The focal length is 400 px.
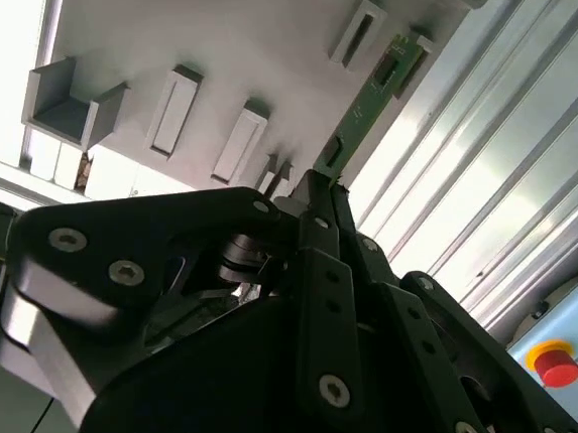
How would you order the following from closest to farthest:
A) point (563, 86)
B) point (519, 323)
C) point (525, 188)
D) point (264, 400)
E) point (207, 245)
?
point (264, 400)
point (207, 245)
point (563, 86)
point (525, 188)
point (519, 323)

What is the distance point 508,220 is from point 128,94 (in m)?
0.286

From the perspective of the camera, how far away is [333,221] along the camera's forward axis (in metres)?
0.127

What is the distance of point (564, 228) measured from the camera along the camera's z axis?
303mm

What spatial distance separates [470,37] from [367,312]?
212 mm

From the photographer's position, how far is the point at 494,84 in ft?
0.826

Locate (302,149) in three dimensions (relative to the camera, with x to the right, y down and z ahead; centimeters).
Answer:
(0.9, -4.5, 26.9)

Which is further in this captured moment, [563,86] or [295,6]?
[563,86]

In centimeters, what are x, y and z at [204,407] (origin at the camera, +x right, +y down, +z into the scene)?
(-1.3, 2.8, 5.9)

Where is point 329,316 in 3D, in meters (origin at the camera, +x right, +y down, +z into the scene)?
(0.008, 0.020, 0.078)

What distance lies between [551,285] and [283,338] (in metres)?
0.338

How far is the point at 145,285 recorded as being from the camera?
7.2cm

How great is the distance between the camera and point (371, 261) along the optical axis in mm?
117

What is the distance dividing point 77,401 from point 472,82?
26.7 cm

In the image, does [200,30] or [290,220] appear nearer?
[290,220]

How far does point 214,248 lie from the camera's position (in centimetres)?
10.6

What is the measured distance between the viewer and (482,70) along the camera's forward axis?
0.248 m

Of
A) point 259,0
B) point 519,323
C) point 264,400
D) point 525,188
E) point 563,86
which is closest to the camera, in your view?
point 264,400

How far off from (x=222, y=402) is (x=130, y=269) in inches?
1.15

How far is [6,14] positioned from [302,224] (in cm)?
24.7

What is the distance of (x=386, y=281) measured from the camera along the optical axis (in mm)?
111

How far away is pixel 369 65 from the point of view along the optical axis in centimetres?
24.1

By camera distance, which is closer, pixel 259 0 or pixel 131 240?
pixel 131 240
